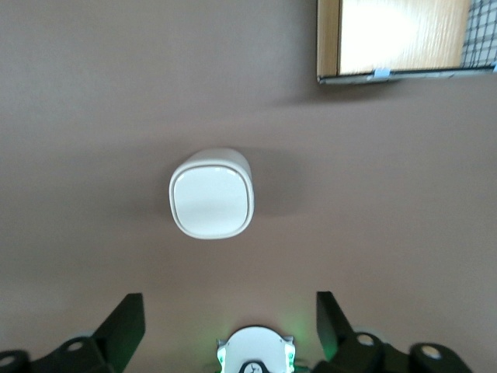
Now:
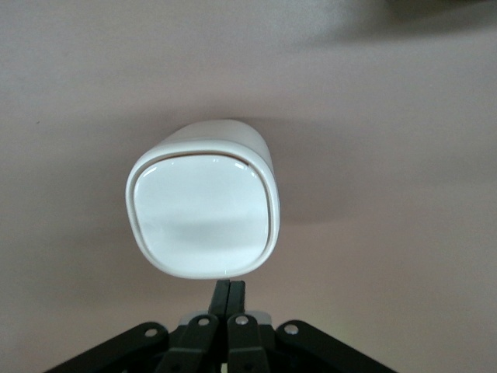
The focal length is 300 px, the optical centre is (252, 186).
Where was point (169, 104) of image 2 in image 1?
[188, 138]
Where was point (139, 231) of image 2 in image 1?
[173, 211]
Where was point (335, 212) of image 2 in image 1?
[294, 209]
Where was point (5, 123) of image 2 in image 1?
[82, 149]
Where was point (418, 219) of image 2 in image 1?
[349, 213]
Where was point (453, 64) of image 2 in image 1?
[359, 117]
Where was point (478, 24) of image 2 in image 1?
[369, 96]
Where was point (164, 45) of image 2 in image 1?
[187, 103]
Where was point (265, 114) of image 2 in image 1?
[248, 145]
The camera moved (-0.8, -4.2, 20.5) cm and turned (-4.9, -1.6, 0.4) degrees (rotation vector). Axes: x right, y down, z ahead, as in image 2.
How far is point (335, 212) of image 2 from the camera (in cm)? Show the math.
Match in image 1: (294, 209)
Lens distortion: small
Without the rotation = (294, 209) rotated by (4.9, 1.6, -0.4) degrees = (303, 183)
Parallax in x = 303 − 335 = -32 px
Pixels from centre = 303 − 252 = 51 px
Depth = (focal length × move right − pixels from centre × move ahead) / parallax = (300 × (-0.8) − 51 × 20.5) / (-32) = (-240 − 1045.5) / (-32) = -1285.5 / (-32) = 40.2 cm
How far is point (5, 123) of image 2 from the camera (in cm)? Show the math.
Match in image 1: (82, 149)
Lens distortion: small
Without the rotation = (82, 149) rotated by (4.9, 1.6, -0.4) degrees = (90, 125)
Parallax in x = 90 − 5 = 85 px
Pixels from centre = 90 − 252 = -162 px
Depth = (focal length × move right − pixels from centre × move ahead) / parallax = (300 × (-0.8) − (-162) × 20.5) / 85 = (-240 − (-3321)) / 85 = 3081 / 85 = 36.2 cm
